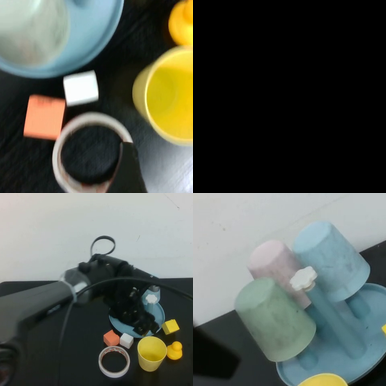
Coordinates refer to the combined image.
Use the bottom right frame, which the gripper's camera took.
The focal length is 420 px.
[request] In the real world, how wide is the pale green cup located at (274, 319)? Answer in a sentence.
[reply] Measured across, the pale green cup located at (274, 319) comes to 5.4 centimeters.
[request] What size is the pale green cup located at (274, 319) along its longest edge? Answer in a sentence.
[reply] At full length, the pale green cup located at (274, 319) measures close to 8.6 centimeters.
